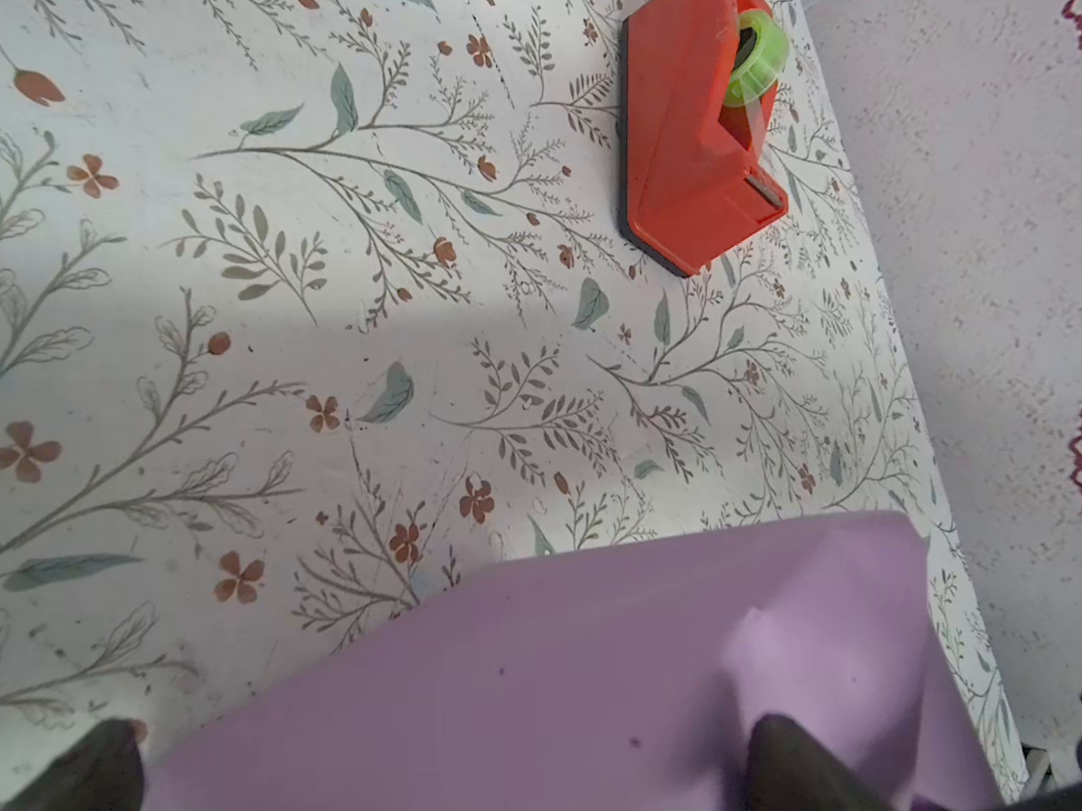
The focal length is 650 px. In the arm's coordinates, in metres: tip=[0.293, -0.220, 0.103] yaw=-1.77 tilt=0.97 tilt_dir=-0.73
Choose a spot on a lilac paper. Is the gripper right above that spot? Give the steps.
Lilac paper: at (514, 778)
Going straight down, the gripper lands at: (443, 758)
Gap right in the image ≈ 0.005 m
Gap up in the image ≈ -0.002 m
Image right, in the arm's axes = (cos(yaw), sin(yaw)) = (cos(-1.77), sin(-1.77)) = (-0.198, -0.980)
Image up, in the arm's axes = (-sin(yaw), cos(yaw)) = (0.980, -0.198)
Move = gap right * image right + gap up * image up = 0.005 * (-0.198, -0.980) + (-0.002) * (0.980, -0.198) = (-0.003, -0.005) m
Goal = tip + move = (0.293, -0.220) + (-0.003, -0.005) = (0.290, -0.225) m
Distance to move = sqrt((-0.003)^2 + (-0.005)^2) = 0.006 m
Lined up (within 0.02 m)? 0.006 < 0.02, so yes
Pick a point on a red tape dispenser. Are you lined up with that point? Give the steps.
Red tape dispenser: at (702, 41)
Going straight down, the gripper lands at: (443, 758)
Gap right in the image ≈ 0.211 m
Gap up in the image ≈ 0.287 m
Image right, in the arm's axes = (cos(yaw), sin(yaw)) = (cos(-1.77), sin(-1.77)) = (-0.198, -0.980)
Image up, in the arm's axes = (-sin(yaw), cos(yaw)) = (0.980, -0.198)
Move = gap right * image right + gap up * image up = 0.211 * (-0.198, -0.980) + 0.287 * (0.980, -0.198) = (0.239, -0.264) m
Goal = tip + move = (0.293, -0.220) + (0.239, -0.264) = (0.532, -0.484) m
Distance to move = sqrt(0.239^2 + (-0.264)^2) = 0.356 m
Lined up (within 0.02 m)? 0.356 >= 0.02, so no
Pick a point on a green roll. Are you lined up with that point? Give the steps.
Green roll: at (761, 61)
Going straight down, the gripper lands at: (443, 758)
Gap right in the image ≈ 0.234 m
Gap up in the image ≈ 0.274 m
Image right, in the arm's axes = (cos(yaw), sin(yaw)) = (cos(-1.77), sin(-1.77)) = (-0.198, -0.980)
Image up, in the arm's axes = (-sin(yaw), cos(yaw)) = (0.980, -0.198)
Move = gap right * image right + gap up * image up = 0.234 * (-0.198, -0.980) + 0.274 * (0.980, -0.198) = (0.222, -0.284) m
Goal = tip + move = (0.293, -0.220) + (0.222, -0.284) = (0.515, -0.504) m
Distance to move = sqrt(0.222^2 + (-0.284)^2) = 0.360 m
Lined up (within 0.02 m)? 0.360 >= 0.02, so no
